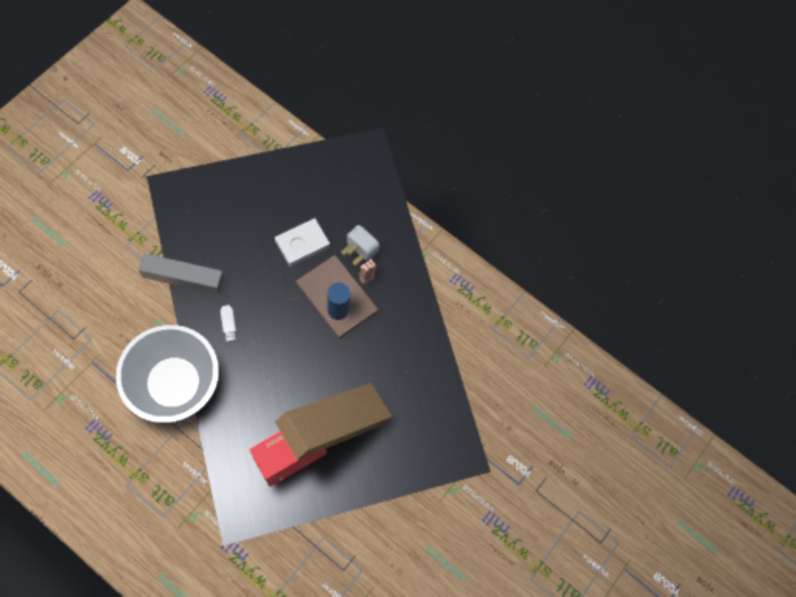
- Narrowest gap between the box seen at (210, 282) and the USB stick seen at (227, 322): 0.020 m
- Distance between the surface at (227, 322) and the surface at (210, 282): 0.059 m
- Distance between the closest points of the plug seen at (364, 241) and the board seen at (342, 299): 0.010 m
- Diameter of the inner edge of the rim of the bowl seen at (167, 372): 0.116 m
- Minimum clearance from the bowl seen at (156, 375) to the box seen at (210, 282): 0.074 m
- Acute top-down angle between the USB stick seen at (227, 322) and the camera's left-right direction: 78 degrees
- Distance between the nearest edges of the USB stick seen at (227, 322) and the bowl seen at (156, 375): 0.043 m
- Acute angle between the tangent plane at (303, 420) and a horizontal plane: 40 degrees
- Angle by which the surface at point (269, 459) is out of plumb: 90 degrees
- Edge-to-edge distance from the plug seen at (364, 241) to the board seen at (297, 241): 0.019 m
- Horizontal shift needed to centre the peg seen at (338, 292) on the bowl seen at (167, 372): 0.237 m
